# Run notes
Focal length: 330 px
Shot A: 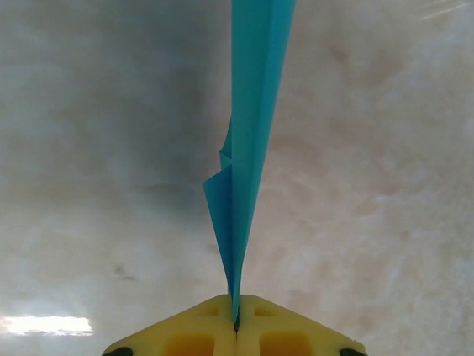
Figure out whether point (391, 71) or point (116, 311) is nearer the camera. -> point (116, 311)
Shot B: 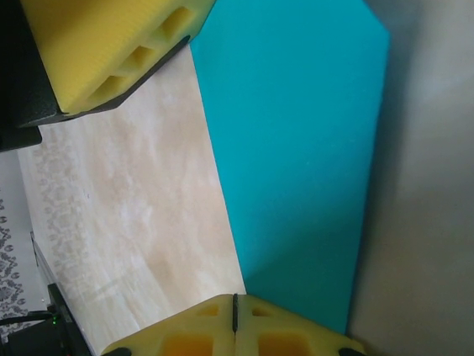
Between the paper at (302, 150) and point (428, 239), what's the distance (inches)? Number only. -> 1.1
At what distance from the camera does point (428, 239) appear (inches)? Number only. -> 2.1
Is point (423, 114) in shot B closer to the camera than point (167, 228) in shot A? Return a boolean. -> true
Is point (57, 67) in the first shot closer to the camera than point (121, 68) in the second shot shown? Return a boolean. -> false
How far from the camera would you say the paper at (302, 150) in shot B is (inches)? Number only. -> 2.6
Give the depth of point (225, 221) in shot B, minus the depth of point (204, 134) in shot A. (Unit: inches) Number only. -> -3.2
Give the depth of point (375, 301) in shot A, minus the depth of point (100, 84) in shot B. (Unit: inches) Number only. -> 8.0
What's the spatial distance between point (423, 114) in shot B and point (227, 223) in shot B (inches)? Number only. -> 2.4
